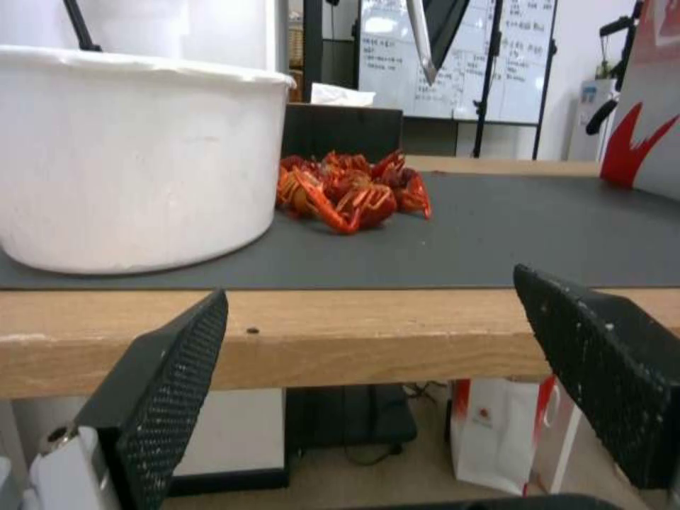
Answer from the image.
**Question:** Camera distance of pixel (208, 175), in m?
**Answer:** About 0.200 m

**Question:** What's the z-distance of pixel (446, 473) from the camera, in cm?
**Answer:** About 109.8 cm

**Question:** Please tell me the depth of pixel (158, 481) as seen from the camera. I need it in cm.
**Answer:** About 7.6 cm

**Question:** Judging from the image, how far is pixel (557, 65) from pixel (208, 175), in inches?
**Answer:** About 126.2 in

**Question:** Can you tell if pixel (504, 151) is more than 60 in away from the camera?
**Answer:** Yes

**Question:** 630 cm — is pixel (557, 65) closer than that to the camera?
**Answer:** Yes

